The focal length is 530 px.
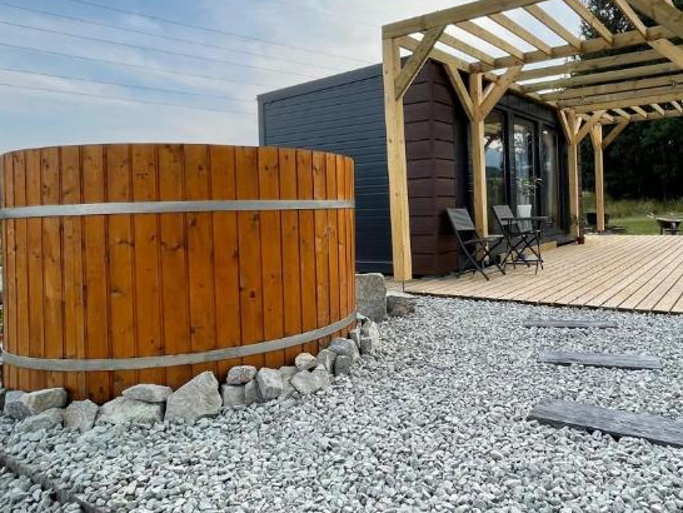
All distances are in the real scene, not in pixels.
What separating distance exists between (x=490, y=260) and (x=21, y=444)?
488cm

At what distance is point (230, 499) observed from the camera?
182 centimetres

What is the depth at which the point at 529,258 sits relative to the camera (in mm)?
7399

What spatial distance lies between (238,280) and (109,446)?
83cm

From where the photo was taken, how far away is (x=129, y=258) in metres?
2.65

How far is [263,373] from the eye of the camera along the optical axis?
8.84ft

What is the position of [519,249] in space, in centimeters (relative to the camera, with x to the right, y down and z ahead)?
(229, -9, 644)

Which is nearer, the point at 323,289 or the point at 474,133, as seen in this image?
the point at 323,289

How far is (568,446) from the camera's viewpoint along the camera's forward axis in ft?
6.28

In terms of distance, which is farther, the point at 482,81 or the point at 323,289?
the point at 482,81

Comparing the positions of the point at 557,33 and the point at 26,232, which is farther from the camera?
the point at 557,33

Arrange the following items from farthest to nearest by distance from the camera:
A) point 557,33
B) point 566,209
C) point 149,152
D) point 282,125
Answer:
point 566,209 > point 282,125 > point 557,33 > point 149,152

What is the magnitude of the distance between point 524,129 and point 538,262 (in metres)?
2.58

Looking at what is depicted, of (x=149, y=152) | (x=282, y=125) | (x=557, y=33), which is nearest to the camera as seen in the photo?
(x=149, y=152)

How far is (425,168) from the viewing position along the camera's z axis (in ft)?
19.3

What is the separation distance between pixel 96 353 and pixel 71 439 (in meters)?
0.37

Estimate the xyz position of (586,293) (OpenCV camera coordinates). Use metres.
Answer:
(2.24, 0.34, 4.54)

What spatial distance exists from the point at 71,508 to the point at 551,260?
633cm

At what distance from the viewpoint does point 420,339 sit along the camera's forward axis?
3588 millimetres

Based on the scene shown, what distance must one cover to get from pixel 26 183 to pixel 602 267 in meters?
5.69

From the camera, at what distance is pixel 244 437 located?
7.61 feet

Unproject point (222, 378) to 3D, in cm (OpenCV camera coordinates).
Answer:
(-52, 56, 275)

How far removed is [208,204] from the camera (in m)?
2.68
